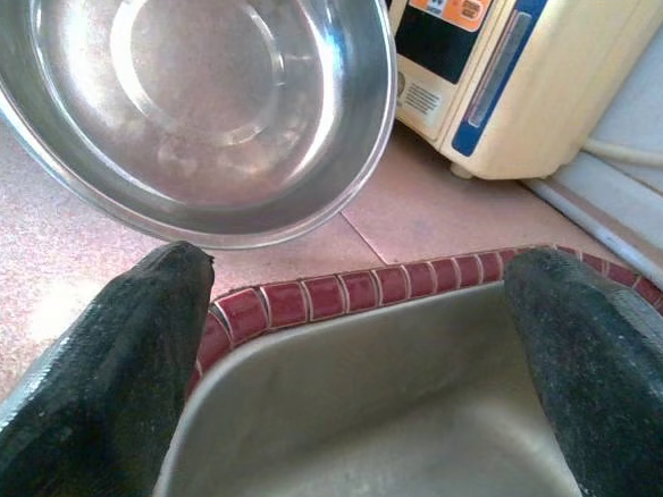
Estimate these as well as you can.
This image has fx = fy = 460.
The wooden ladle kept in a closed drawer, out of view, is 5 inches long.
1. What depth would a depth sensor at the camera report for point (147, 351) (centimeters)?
6.8 cm
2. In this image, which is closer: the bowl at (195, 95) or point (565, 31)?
the bowl at (195, 95)
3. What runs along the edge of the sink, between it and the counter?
A row of dark red tiles
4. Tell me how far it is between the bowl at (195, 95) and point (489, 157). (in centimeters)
19.8 cm
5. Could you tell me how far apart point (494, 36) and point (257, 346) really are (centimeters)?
23.7 cm
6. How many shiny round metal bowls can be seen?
There is one shiny round metal bowl.
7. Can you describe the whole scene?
A shiny metal bowl is held or tilted above a speckled pinkish counter, near a sink edged with small dark red tiles. A cream-coloured appliance with a blue strip and an orange label stands at the back near a white wall. Two dark, rough gripper fingers reach in from the lower left and right.
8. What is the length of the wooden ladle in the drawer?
5 inches
